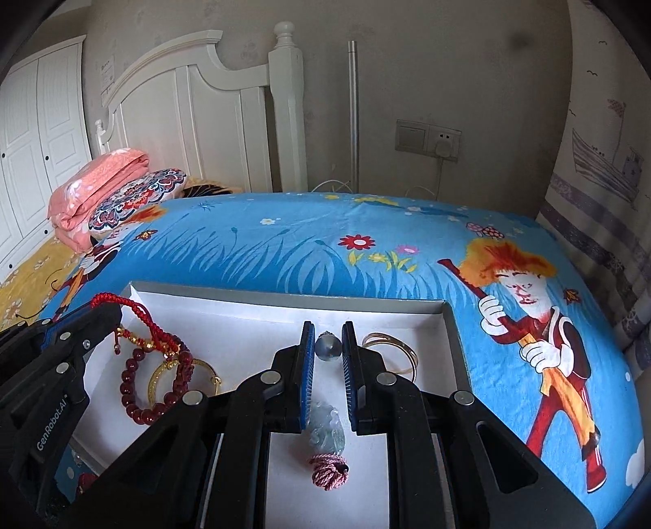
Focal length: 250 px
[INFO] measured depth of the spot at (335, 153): 0.68 metres
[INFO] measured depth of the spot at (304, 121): 0.65 metres
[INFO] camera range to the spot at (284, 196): 0.39 metres
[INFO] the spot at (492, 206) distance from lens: 0.60 metres
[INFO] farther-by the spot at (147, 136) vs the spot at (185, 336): 0.65 metres
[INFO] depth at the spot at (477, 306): 0.21 metres
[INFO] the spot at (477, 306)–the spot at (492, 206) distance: 0.56 metres
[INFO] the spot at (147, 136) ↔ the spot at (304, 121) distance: 0.82 metres
